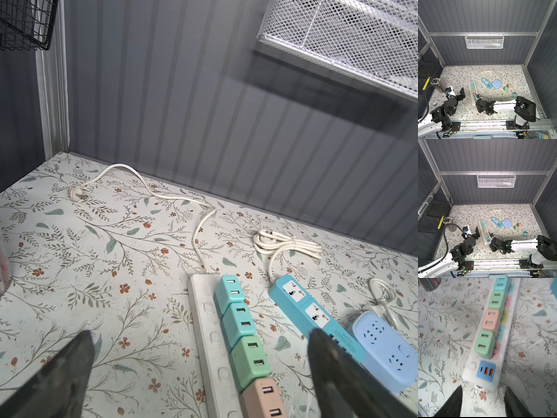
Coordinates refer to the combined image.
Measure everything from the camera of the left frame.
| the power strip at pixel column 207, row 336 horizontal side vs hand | Right. |
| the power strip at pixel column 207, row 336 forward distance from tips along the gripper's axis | 5.9 inches. |
